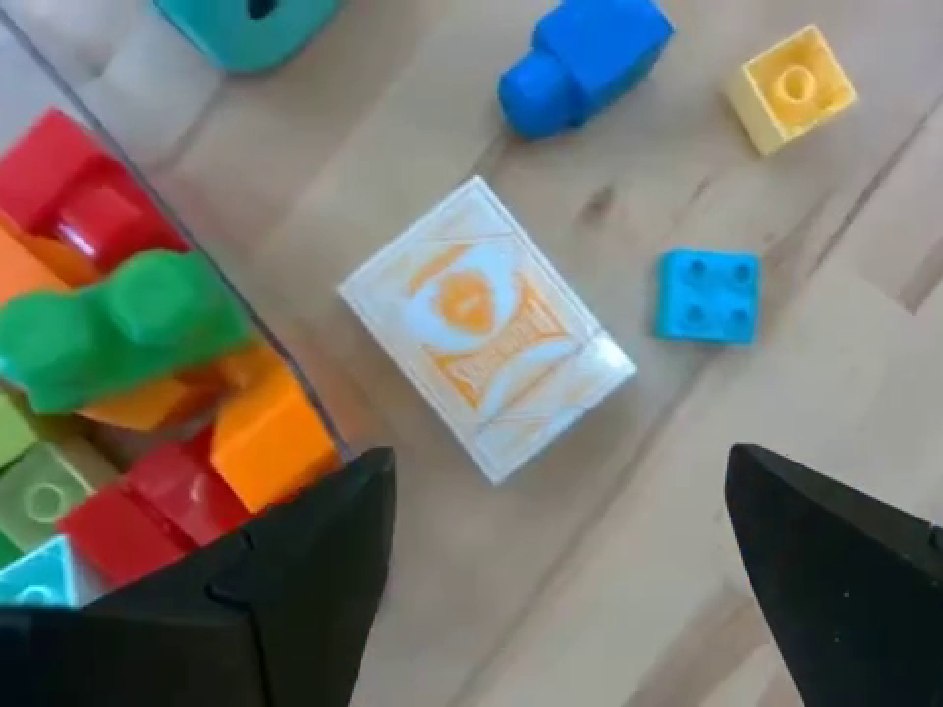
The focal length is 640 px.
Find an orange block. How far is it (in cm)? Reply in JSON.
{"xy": [274, 452], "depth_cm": 17.6}
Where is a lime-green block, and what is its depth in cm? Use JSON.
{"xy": [85, 342], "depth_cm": 17.1}
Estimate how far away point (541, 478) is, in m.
0.247
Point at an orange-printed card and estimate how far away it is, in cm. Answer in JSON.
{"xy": [460, 297], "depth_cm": 22.6}
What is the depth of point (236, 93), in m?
0.241
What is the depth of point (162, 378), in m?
0.199
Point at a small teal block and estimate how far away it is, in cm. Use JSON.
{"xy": [710, 281], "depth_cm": 22.9}
